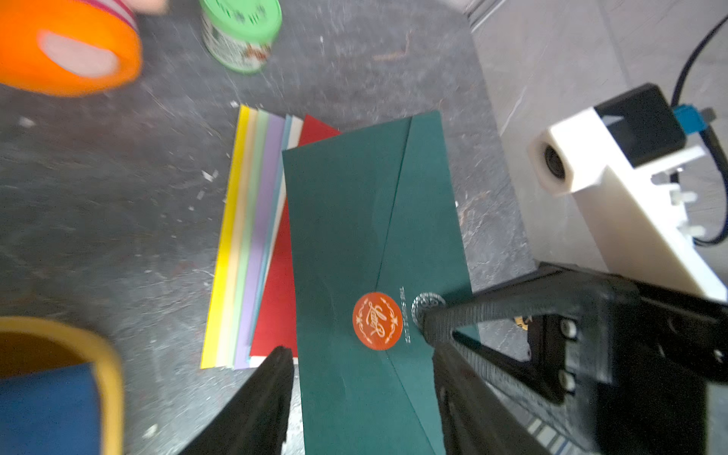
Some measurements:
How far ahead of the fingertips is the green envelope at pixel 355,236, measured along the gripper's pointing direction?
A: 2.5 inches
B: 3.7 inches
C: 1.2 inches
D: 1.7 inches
A

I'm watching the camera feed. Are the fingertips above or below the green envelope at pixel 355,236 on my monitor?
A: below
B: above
A

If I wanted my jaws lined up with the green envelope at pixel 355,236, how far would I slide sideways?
left 0.2 inches

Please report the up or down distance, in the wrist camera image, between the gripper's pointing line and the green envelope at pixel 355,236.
up 0.5 inches

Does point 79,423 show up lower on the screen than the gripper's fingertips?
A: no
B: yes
B

